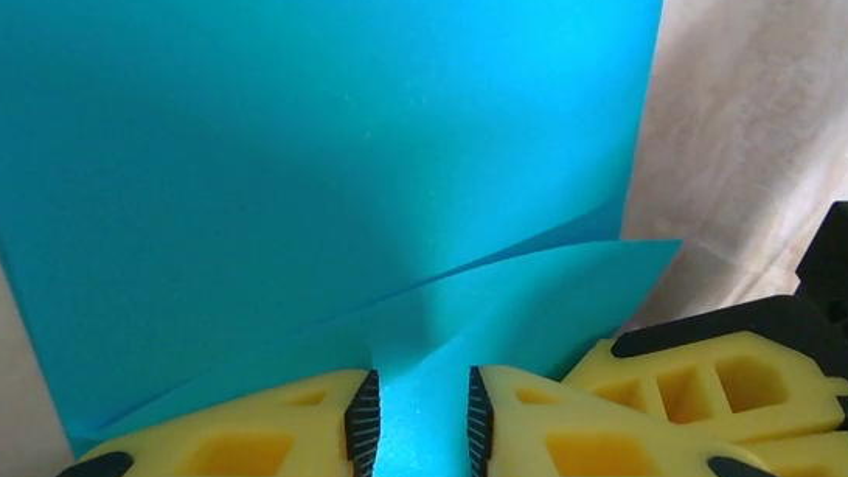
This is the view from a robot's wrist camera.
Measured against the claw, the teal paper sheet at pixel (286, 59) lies left.
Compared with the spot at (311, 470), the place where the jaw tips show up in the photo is higher.
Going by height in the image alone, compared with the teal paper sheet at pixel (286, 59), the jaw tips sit lower.
